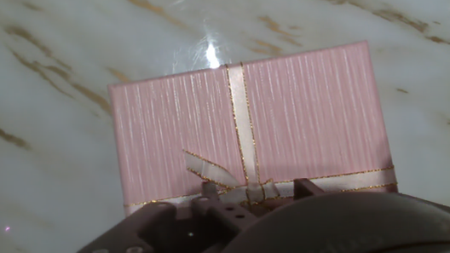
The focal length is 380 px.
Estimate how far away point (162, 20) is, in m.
0.299
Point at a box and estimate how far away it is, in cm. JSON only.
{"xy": [249, 125], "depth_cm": 21.6}
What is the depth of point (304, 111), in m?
0.216
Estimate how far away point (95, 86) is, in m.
0.296
